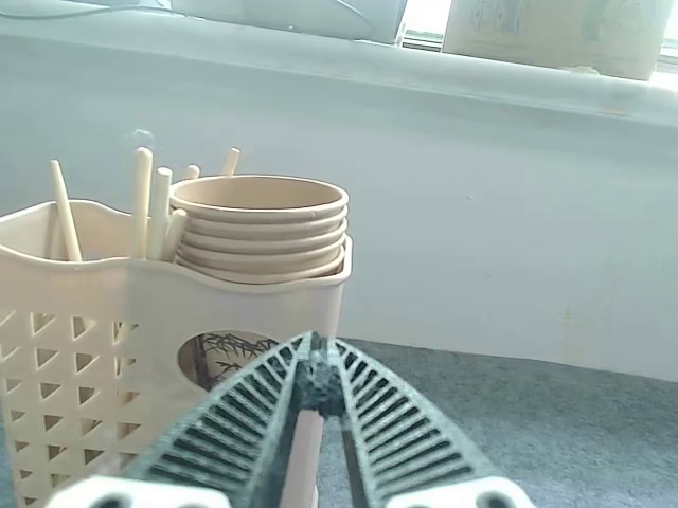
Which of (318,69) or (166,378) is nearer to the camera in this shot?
(166,378)

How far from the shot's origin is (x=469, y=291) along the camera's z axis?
1.527ft

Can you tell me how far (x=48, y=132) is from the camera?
17.72 inches

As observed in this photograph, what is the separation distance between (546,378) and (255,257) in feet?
1.218

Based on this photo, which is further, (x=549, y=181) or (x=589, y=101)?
(x=549, y=181)

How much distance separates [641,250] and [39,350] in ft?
1.528

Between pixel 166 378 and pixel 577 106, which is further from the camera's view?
pixel 577 106

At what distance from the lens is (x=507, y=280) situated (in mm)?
460

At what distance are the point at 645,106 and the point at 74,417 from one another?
443mm

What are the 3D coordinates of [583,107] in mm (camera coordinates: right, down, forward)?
(191, -121, 394)

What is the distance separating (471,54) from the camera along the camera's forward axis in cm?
43.0

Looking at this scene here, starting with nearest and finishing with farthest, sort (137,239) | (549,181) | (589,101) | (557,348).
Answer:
(137,239), (589,101), (549,181), (557,348)

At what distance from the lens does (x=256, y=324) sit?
7.17 inches

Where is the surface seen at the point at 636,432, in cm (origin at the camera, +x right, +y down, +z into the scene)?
(22.9, 14.3, 38.3)

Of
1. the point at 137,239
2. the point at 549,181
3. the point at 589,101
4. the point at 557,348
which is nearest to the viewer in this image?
the point at 137,239

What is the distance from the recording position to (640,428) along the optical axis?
1.283 ft

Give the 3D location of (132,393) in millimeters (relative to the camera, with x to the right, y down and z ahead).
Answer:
(-88, 56, 194)

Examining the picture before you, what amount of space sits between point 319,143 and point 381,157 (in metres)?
0.058

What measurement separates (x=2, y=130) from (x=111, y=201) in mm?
119

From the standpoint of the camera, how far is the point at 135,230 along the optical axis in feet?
0.566

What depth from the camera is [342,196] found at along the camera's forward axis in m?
0.201

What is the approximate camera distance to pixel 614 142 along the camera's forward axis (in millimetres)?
413

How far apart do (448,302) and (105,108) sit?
370 mm
